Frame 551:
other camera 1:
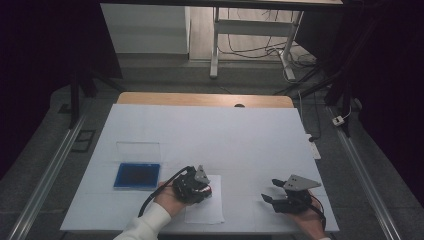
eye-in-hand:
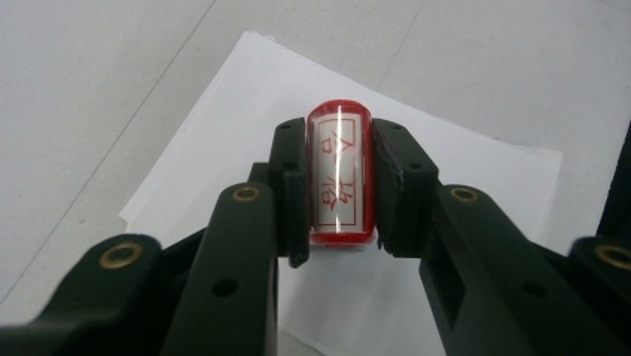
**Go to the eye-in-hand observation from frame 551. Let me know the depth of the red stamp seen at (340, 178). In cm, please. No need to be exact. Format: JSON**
{"result_cm": 10}

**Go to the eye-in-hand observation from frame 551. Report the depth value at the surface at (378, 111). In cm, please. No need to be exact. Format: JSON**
{"result_cm": 14}

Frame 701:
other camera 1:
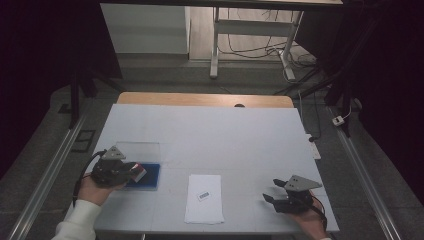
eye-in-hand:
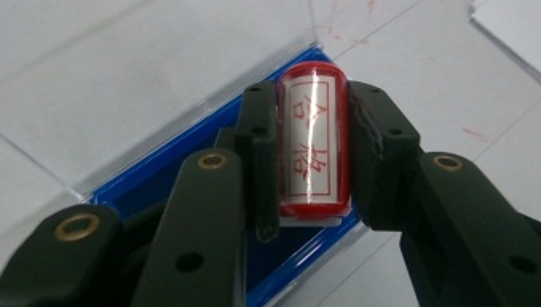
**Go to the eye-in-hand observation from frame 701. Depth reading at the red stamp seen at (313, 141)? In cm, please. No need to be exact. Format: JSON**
{"result_cm": 10}

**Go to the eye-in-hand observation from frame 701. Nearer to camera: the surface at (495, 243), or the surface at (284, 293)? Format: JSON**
{"result": "surface at (495, 243)"}

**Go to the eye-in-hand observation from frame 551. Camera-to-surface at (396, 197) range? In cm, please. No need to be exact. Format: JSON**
{"result_cm": 9}

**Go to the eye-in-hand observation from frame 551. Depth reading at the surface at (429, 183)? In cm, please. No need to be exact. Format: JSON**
{"result_cm": 8}

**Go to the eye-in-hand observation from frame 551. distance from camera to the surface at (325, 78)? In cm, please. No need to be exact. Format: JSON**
{"result_cm": 15}

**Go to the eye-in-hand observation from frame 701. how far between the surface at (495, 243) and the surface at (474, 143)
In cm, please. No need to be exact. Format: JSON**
{"result_cm": 15}

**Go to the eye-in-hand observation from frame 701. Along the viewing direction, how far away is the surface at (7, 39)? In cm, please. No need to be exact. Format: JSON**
{"result_cm": 20}

